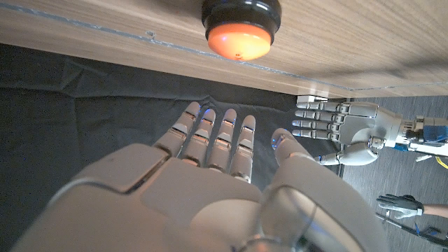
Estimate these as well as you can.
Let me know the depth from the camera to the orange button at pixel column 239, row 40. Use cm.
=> 15 cm.
